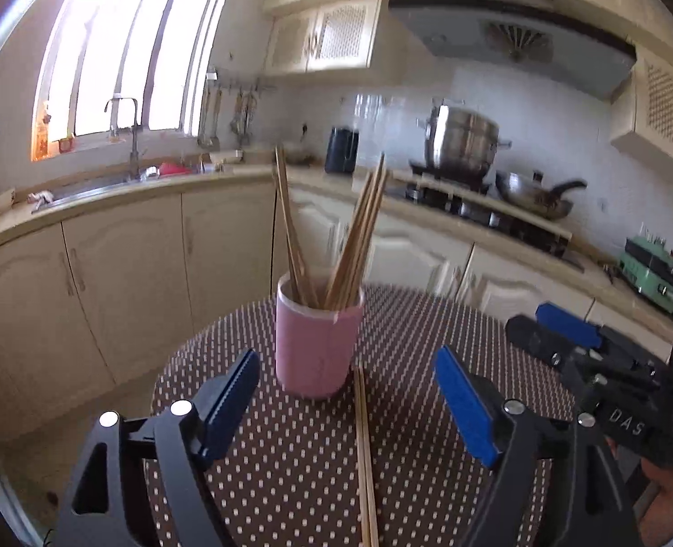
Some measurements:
1. The spot at x=334, y=391: less than 10 centimetres from camera? Yes or no?
no
2. Compute the depth of the spot at x=464, y=502 in camera coordinates.
16.8 centimetres
3. How far into the scene is the spot at x=420, y=210, counting from the camera?
79.9 centimetres
4. Please tell me the depth of the spot at x=427, y=489 as seen from the camera.
18.6 centimetres
5. Is the spot at x=308, y=277 further away from the camera than the spot at x=270, y=256? Yes or no?
no
6. The spot at x=350, y=425: less than 30 centimetres from camera? Yes or no?
yes
7. Straight-line distance, the spot at x=420, y=210 to the spot at x=270, y=256?
74.1 centimetres
8. Distance of the spot at x=350, y=425 relative to the spot at x=334, y=391?
4.5 centimetres
